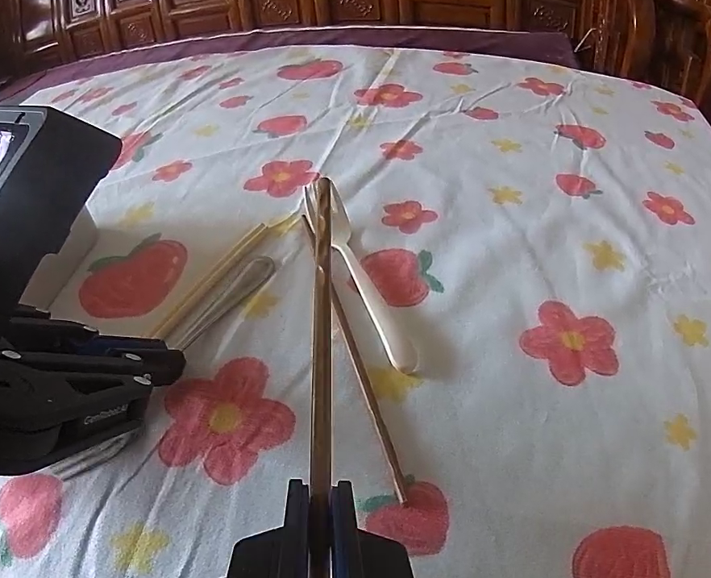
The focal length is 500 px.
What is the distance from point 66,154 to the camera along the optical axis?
11.5 centimetres

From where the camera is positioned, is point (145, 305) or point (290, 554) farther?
point (145, 305)

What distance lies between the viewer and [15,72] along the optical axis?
4.915ft

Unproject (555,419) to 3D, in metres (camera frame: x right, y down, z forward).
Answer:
(0.094, 0.057, 0.212)

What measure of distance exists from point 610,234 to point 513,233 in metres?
0.073

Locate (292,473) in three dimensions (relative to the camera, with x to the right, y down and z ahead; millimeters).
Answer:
(-27, 79, 201)

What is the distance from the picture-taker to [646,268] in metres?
0.283

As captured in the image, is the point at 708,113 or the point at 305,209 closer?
the point at 305,209

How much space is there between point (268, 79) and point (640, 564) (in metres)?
0.582

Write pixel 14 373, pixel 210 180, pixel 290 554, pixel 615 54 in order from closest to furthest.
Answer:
pixel 290 554, pixel 14 373, pixel 210 180, pixel 615 54

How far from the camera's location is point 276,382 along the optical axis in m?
0.237

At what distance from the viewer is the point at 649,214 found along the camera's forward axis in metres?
0.328

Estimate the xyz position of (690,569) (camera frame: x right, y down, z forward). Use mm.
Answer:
(148, 110, 152)

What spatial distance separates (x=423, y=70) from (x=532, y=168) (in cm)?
24.0

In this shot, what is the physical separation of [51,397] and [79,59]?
1.772 meters

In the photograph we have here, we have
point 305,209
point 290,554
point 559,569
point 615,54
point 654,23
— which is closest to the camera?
point 290,554

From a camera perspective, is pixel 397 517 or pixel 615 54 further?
pixel 615 54

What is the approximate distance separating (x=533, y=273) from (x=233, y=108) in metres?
0.367

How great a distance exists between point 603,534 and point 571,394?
0.071 m

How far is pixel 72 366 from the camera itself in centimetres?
15.6

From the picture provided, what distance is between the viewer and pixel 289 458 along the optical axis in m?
0.207

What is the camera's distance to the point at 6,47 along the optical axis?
1.440 meters

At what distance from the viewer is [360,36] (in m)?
1.036
